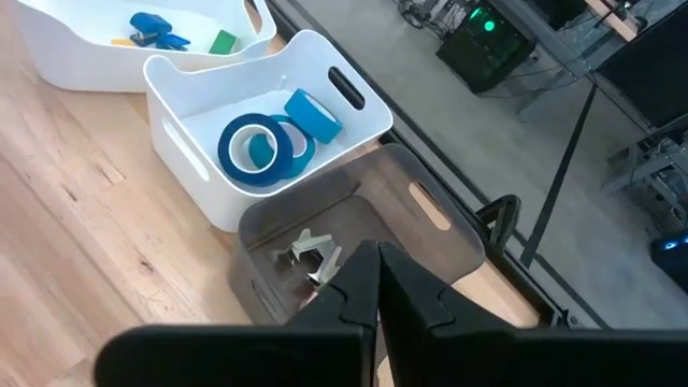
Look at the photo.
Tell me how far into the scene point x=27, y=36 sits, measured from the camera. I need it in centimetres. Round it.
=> ~25 cm
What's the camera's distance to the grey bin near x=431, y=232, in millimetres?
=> ~355 mm
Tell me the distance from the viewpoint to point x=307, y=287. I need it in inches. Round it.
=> ~12 in
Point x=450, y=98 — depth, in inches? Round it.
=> ~97 in
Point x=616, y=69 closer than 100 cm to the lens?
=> no
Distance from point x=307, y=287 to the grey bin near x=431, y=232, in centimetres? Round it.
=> ~14 cm
